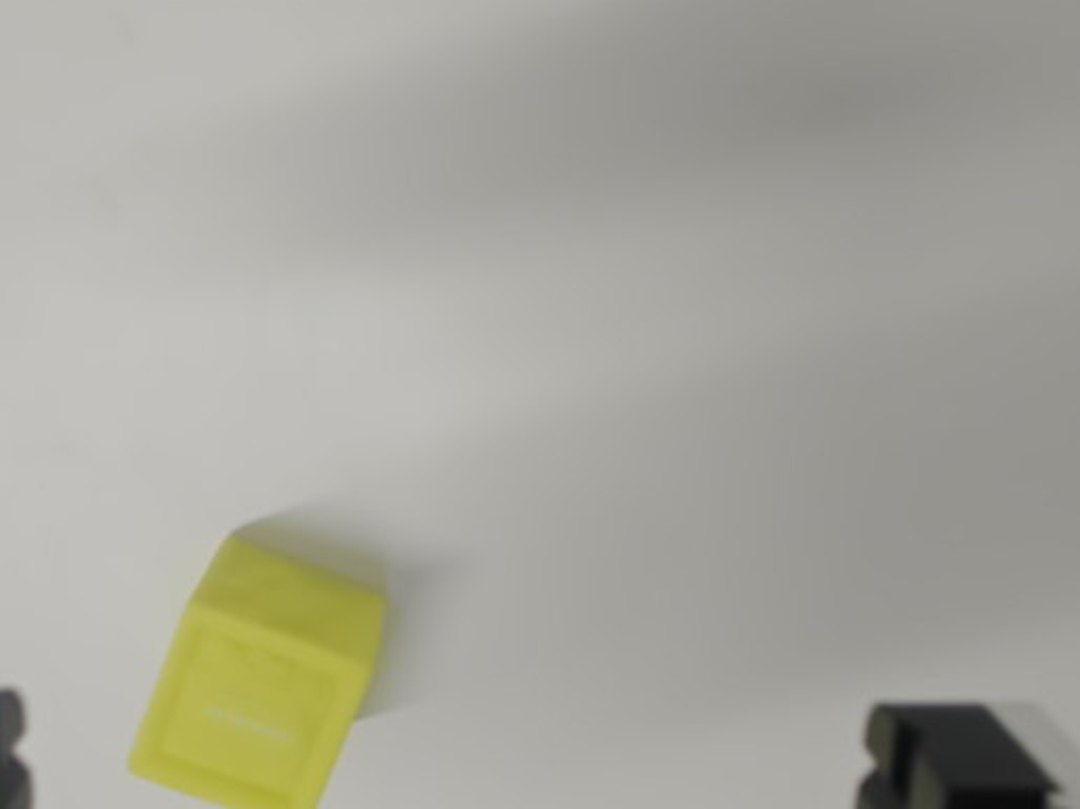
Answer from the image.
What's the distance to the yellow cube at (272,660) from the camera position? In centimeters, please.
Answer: 29 cm
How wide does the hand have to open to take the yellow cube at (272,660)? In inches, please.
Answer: 2 in
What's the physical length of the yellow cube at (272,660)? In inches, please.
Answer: 3 in
